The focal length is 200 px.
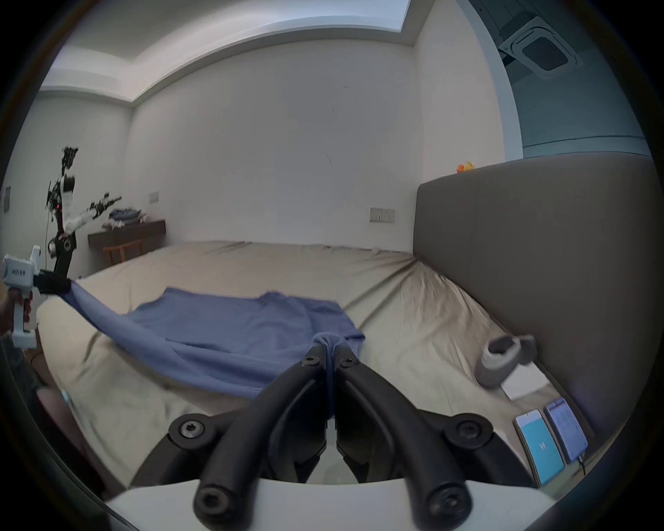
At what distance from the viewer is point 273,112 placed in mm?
1142

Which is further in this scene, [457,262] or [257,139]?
[257,139]

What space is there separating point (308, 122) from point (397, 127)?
25.10 inches

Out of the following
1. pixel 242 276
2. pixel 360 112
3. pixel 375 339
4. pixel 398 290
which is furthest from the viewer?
pixel 360 112

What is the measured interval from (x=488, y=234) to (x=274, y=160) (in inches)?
53.88

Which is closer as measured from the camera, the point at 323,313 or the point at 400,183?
the point at 323,313

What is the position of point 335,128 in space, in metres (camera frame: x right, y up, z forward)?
(0.027, 0.969, 1.168)

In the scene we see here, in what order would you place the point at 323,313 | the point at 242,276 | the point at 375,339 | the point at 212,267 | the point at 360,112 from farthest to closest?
the point at 360,112, the point at 212,267, the point at 242,276, the point at 323,313, the point at 375,339

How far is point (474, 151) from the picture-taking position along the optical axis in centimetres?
59.9

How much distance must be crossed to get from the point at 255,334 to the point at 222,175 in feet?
4.693

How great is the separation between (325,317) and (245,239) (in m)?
1.207

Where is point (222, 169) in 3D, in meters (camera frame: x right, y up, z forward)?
(-0.873, 0.765, 1.290)

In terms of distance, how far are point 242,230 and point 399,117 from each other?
1.474 metres

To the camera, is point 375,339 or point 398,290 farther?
point 398,290

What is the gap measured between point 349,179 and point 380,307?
3.295 ft

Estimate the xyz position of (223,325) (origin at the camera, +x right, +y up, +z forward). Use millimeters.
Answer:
(-279, -152, 440)

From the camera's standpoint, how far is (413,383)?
0.292 metres

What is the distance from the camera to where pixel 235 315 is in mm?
491

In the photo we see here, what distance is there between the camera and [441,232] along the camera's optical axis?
88.1cm

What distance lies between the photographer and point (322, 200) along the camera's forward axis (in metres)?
1.328

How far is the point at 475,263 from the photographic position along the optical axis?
584 millimetres

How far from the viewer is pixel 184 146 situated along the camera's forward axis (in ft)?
4.013

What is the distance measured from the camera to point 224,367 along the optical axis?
0.269 meters
